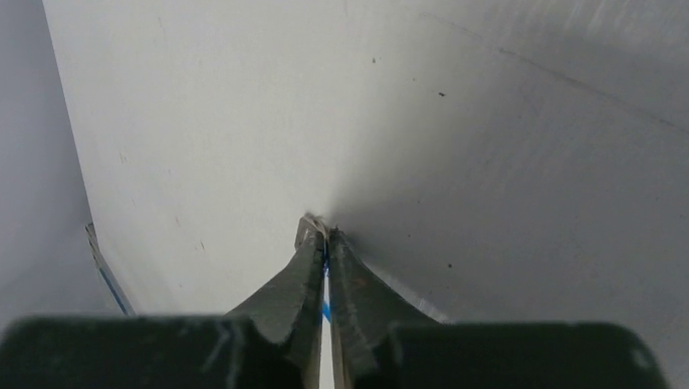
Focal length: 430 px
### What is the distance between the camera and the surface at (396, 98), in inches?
approximately 4.4 inches

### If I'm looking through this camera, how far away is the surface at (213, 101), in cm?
approximately 18.7 centimetres

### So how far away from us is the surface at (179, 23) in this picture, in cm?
approximately 18.8 centimetres

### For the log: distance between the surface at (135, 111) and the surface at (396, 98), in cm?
approximately 22.2 centimetres

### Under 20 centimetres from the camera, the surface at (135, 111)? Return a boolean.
false

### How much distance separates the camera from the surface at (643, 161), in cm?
approximately 7.5 centimetres

